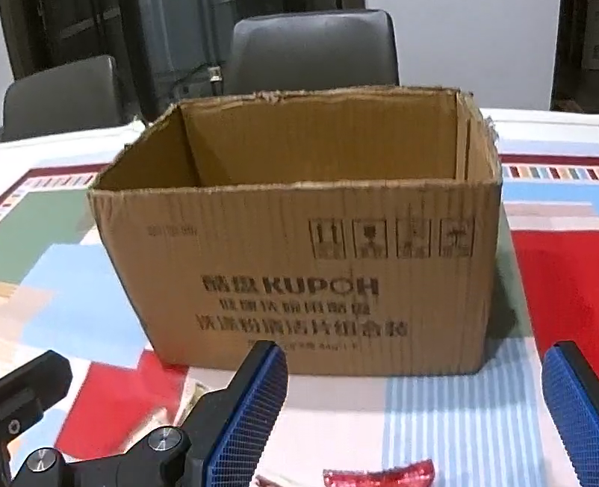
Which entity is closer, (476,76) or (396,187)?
(396,187)

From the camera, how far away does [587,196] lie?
42.6cm

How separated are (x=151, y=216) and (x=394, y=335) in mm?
157

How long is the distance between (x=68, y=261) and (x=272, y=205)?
0.36 metres

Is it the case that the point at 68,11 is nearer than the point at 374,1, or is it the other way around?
the point at 374,1

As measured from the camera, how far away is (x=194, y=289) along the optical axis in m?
0.28

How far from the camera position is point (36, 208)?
0.61 m

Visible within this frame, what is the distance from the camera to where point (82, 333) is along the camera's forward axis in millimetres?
386

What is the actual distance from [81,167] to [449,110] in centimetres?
60.7

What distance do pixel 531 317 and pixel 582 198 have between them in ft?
0.65

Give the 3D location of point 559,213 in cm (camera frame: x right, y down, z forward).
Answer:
(26.1, -2.9, 41.1)

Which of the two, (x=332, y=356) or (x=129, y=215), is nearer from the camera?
(x=129, y=215)

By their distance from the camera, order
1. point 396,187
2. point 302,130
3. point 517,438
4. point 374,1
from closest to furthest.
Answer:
point 396,187
point 517,438
point 302,130
point 374,1

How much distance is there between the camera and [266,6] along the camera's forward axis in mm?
1444

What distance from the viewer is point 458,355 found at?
10.75 inches

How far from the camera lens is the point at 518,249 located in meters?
0.38

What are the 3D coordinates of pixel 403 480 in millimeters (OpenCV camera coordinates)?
(46, 120, 207)

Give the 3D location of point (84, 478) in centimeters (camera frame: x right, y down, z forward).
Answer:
(-4.8, 4.8, 8.0)

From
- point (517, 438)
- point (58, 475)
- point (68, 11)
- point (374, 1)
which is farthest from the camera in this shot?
point (68, 11)

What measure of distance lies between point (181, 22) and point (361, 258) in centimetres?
162.2

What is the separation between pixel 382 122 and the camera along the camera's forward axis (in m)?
0.34

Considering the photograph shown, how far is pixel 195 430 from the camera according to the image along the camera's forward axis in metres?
0.09

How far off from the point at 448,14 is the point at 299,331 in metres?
1.25
